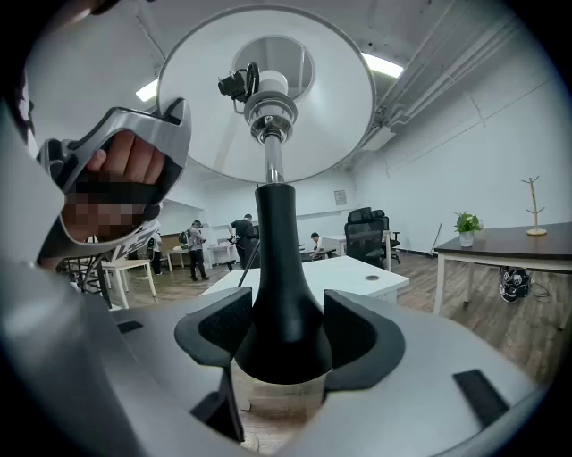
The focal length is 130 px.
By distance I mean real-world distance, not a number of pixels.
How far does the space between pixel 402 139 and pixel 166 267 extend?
8.82 metres

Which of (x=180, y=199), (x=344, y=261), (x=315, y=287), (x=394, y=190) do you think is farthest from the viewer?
(x=180, y=199)

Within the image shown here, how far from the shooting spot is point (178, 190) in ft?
11.38

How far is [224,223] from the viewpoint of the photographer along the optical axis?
464.0cm

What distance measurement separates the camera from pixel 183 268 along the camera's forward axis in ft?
14.43

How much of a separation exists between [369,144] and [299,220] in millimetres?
3238

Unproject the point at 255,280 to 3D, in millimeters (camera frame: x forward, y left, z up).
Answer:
(781, 194, -343)

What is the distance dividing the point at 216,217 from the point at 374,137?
17.647 feet

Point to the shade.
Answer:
(344, 98)

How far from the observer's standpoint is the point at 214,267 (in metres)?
4.42

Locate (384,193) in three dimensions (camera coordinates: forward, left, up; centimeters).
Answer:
(335.7, -280.9, 90.3)

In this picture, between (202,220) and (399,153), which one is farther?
(202,220)

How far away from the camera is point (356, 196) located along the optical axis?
4.86 m

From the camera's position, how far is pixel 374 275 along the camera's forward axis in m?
0.56

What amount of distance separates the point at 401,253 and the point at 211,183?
21.498ft

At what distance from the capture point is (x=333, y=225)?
194.33 inches

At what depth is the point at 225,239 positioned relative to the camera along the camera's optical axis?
463.3cm

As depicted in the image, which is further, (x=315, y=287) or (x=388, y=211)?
(x=388, y=211)
